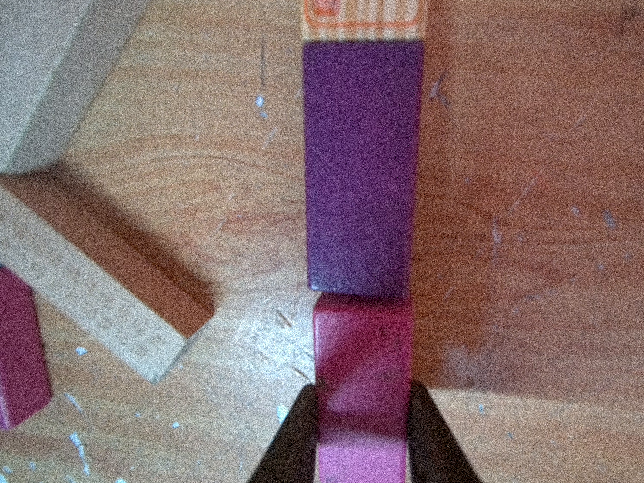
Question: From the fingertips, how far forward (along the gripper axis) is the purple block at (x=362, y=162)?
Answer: 1.1 centimetres.

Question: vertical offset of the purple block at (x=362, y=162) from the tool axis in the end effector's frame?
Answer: Up: 7.0 centimetres.

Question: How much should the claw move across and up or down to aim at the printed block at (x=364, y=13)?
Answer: Left: 0.1 centimetres; up: 10.0 centimetres.

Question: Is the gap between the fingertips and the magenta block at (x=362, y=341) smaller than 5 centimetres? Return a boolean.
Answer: True

